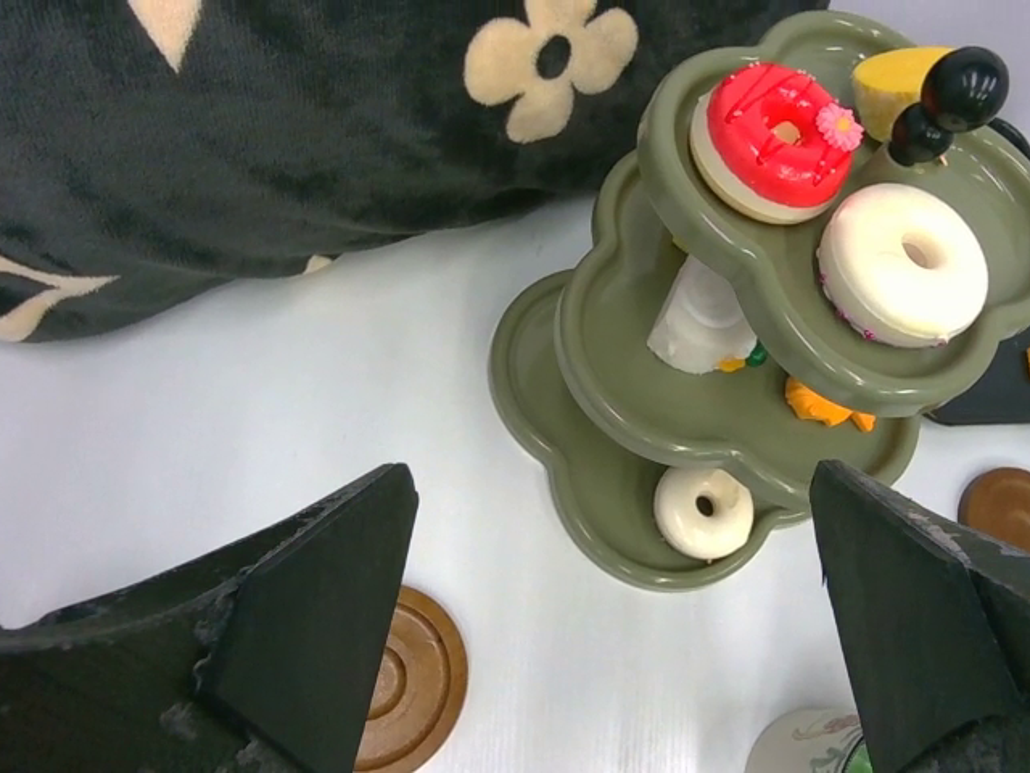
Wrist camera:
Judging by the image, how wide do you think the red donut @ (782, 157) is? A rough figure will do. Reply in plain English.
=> The physical width of the red donut @ (782, 157) comes out to 6 cm.
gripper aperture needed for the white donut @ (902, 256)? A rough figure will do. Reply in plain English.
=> In reality, the white donut @ (902, 256) is 7 cm wide.
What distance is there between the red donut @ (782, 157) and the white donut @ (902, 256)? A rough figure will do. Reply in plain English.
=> The Euclidean distance from the red donut @ (782, 157) to the white donut @ (902, 256) measures 6 cm.
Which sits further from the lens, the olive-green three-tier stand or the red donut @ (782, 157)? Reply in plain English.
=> In terms of distance to the camera, between the red donut @ (782, 157) and the olive-green three-tier stand the larger belongs to the olive-green three-tier stand.
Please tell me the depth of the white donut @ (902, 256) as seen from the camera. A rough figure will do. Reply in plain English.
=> The white donut @ (902, 256) has a depth from the camera of 26 cm.
